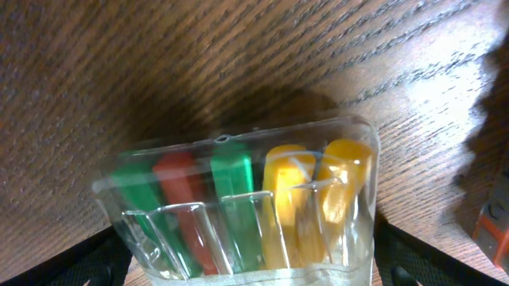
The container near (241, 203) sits 37 millimeters from the gripper's fingertips.
